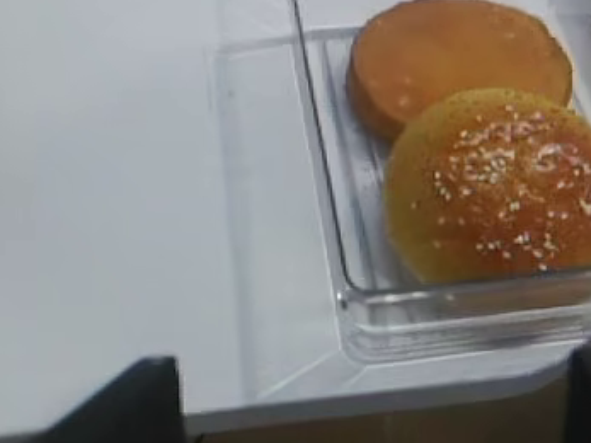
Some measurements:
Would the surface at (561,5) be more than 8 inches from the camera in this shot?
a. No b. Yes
b
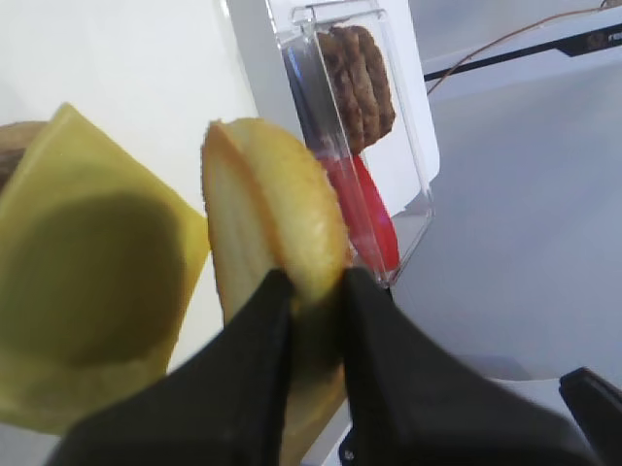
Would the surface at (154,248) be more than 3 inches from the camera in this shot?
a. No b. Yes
b
